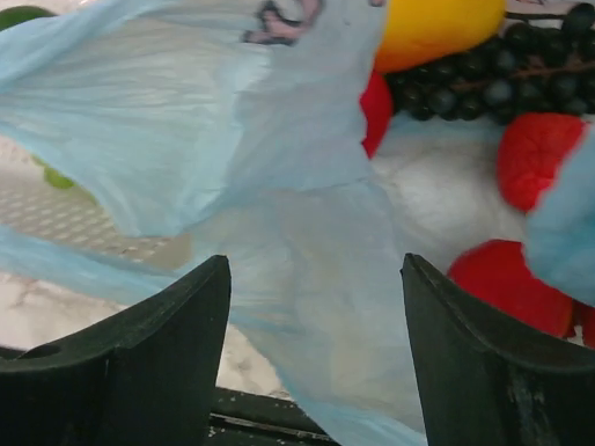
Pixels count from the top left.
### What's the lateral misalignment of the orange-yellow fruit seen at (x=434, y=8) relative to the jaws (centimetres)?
right 6.6 cm

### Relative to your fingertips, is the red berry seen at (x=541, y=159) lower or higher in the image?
higher

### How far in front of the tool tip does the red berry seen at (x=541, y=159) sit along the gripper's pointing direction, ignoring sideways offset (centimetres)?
roughly 10.8 cm

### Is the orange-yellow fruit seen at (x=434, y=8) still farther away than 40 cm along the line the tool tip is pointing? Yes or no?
no

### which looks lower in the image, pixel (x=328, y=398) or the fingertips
pixel (x=328, y=398)

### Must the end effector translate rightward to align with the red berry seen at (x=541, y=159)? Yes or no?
yes

